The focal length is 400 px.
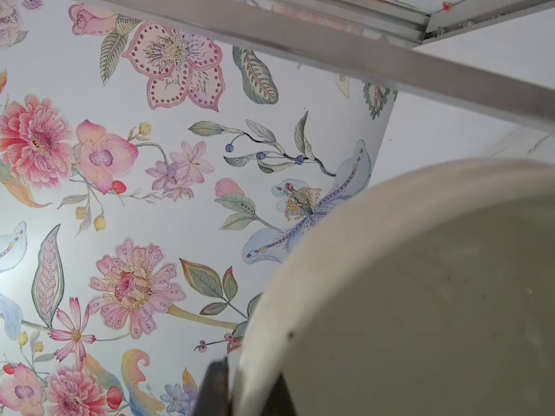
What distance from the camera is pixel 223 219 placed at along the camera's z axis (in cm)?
60.4

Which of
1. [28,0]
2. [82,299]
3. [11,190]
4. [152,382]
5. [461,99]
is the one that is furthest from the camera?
[152,382]

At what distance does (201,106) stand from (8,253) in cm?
37.8

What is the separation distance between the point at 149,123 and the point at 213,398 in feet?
1.74

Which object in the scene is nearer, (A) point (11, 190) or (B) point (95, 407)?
(A) point (11, 190)

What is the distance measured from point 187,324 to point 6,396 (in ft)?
1.10

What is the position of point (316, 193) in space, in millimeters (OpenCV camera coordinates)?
(54, -24, 601)

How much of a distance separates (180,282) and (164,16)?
1.804 feet

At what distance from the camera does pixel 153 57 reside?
53.2 cm

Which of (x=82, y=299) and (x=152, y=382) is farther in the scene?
(x=152, y=382)

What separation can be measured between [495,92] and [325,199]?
1.581 ft

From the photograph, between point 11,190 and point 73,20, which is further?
point 11,190

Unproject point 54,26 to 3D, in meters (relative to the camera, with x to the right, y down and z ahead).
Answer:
(-0.321, -0.244, 0.510)

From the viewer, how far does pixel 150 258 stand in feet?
2.01

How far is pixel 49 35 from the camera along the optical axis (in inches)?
20.20

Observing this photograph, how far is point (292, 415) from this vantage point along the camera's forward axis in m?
0.08

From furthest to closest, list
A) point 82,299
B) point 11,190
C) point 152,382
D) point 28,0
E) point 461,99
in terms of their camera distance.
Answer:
point 152,382 > point 82,299 > point 11,190 > point 28,0 > point 461,99

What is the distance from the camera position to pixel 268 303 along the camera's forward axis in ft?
0.28

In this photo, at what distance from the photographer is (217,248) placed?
615 mm

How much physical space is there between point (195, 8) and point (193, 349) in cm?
61.6

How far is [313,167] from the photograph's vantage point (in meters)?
0.59

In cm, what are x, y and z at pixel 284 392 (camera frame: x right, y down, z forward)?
(0.1, 3.4, 8.5)

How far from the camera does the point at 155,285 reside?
62.5 cm
